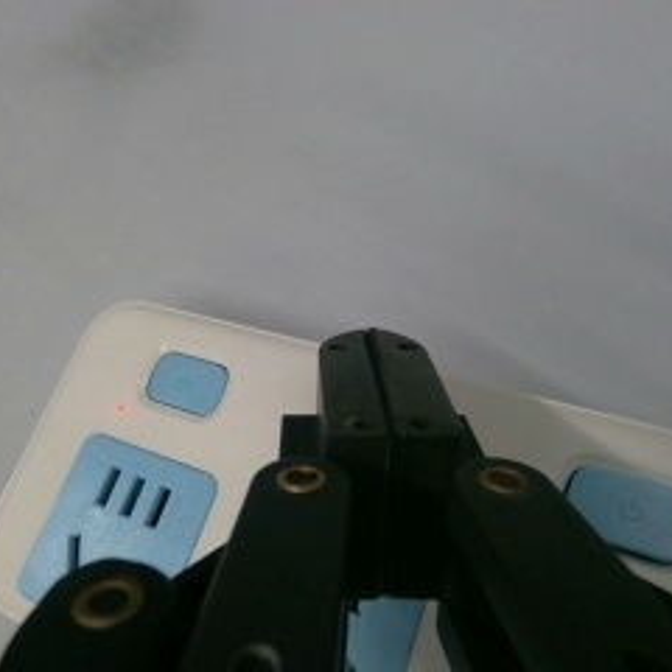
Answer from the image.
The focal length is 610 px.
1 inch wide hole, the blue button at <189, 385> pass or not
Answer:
yep
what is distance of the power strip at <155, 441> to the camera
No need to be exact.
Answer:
approximately 12 centimeters
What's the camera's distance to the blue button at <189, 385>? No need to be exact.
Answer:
approximately 12 centimeters
